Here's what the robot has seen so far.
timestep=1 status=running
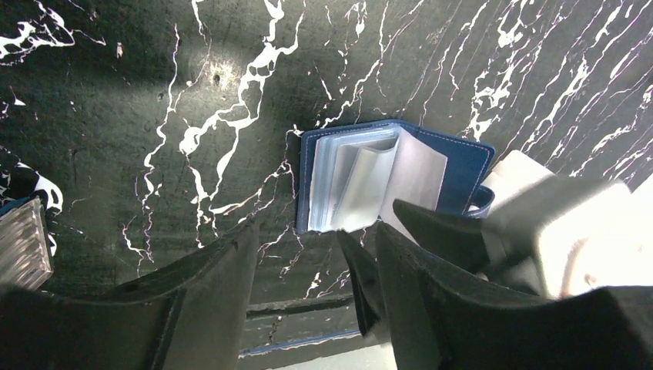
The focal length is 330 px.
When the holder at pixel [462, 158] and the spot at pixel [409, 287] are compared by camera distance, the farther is the holder at pixel [462, 158].
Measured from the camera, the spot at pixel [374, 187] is 28.3 cm away.
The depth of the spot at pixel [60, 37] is 15.8 cm.
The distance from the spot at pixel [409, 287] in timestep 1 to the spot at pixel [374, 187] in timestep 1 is 19.1 cm.
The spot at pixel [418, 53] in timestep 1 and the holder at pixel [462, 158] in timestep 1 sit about 8.8 cm from each other.
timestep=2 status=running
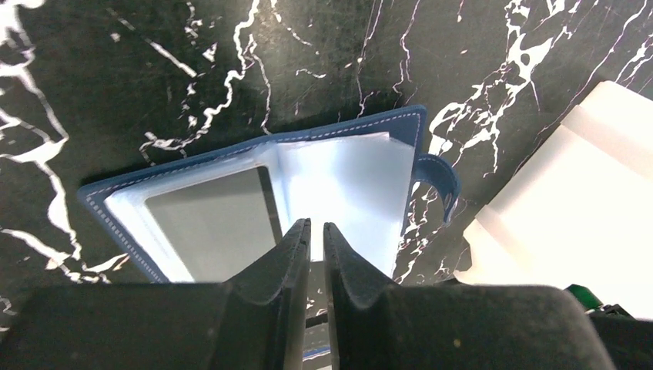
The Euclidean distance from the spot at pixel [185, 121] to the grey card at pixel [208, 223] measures 5.2 cm.
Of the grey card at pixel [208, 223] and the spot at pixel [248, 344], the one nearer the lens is the spot at pixel [248, 344].
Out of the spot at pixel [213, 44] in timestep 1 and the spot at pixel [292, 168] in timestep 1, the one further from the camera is the spot at pixel [292, 168] in timestep 1.
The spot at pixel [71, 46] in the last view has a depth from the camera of 10.4 cm.
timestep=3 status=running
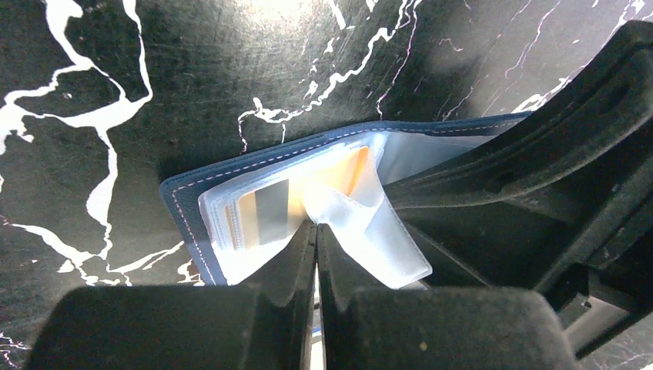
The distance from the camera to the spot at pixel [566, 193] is 8.6 cm.
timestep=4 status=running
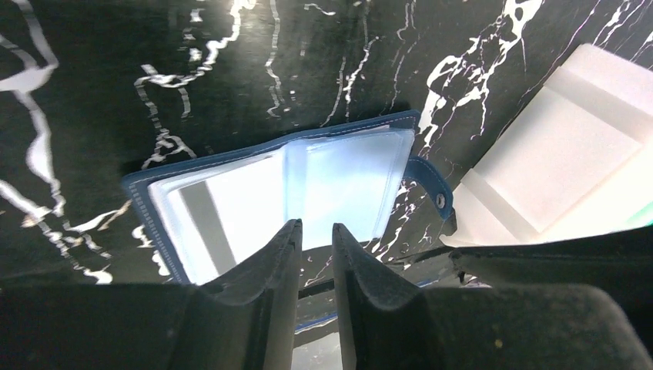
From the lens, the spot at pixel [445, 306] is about 3.2 cm away.
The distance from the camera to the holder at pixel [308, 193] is 19.5 cm.
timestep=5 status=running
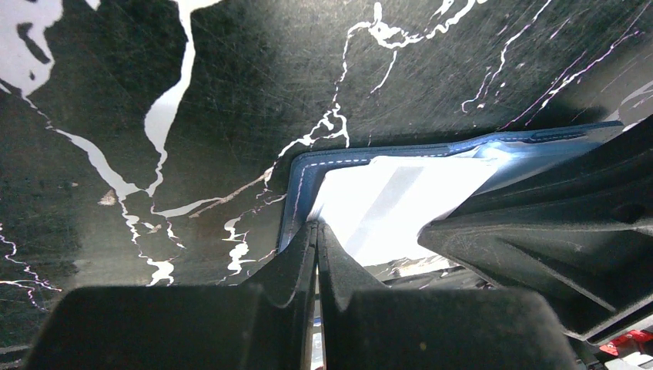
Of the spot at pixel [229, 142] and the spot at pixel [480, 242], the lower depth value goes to the spot at pixel [229, 142].
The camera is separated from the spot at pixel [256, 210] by 13.0 cm.
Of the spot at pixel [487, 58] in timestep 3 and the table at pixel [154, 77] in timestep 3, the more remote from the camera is the spot at pixel [487, 58] in timestep 3.
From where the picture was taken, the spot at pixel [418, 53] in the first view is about 24.1 cm away.
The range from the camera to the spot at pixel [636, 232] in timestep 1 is 9.7 cm.
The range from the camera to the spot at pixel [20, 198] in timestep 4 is 13.7 cm.
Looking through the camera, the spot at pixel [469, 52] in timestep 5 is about 9.4 cm away.
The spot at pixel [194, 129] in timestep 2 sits 13.8 cm from the camera.
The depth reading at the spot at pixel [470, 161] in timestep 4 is 26.9 cm.
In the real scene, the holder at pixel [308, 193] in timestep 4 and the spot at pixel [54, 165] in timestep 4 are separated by 11.9 cm, point to point.
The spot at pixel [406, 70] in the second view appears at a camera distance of 15.3 cm.
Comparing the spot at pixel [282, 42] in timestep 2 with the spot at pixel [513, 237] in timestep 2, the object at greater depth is the spot at pixel [513, 237] in timestep 2.
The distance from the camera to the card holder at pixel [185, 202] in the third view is 11.1 cm.
